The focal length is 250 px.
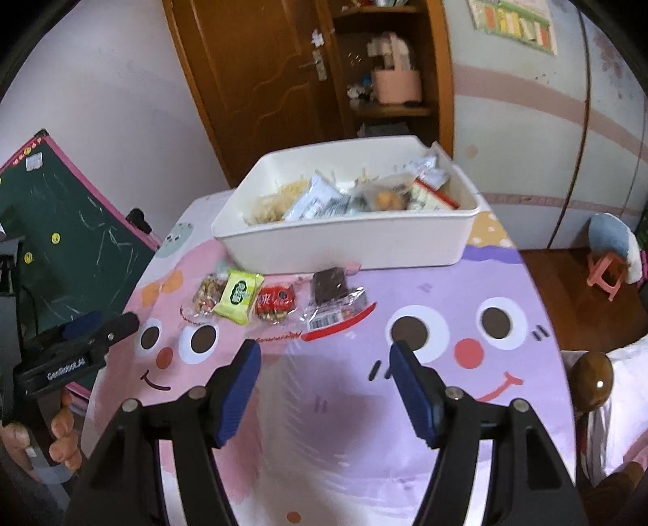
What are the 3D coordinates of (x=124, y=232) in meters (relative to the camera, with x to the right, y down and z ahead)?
(-0.599, -0.140, 0.550)

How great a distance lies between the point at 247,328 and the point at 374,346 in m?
0.146

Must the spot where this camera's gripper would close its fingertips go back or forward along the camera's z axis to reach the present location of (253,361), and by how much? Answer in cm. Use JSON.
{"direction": "back", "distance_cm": 2.4}

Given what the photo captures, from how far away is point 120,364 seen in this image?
27.3 centimetres

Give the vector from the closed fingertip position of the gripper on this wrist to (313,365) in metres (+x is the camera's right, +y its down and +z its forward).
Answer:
(-0.012, 0.049, 0.104)

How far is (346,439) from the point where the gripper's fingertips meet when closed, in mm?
116

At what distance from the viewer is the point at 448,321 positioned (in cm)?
23.3

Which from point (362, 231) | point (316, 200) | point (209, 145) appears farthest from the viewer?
point (209, 145)

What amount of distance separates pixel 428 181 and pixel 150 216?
1.134m

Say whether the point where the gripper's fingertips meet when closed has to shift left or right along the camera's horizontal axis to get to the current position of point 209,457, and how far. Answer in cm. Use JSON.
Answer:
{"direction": "left", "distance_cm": 3.3}

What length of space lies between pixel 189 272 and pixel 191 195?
3.559ft

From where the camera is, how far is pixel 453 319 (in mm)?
233

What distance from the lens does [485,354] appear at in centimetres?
19.9

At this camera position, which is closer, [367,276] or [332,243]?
[332,243]

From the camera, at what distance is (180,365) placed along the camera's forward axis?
10.20 inches

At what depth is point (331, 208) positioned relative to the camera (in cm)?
34.7

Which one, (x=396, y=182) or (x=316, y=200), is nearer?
(x=396, y=182)

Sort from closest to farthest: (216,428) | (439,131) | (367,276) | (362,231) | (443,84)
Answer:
(216,428)
(362,231)
(367,276)
(443,84)
(439,131)

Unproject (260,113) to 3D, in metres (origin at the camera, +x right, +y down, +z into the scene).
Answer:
(-0.383, -0.986, 1.206)

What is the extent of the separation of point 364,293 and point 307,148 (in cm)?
29.5

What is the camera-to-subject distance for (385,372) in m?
0.215

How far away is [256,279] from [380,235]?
16.5 cm

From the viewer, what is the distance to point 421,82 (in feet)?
2.178

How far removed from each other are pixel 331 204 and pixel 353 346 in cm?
20.9

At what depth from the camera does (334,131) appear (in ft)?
4.211

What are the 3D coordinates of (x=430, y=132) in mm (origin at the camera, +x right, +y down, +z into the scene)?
(403, -559, 763)

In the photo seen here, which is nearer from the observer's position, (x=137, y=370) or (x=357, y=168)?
(x=137, y=370)
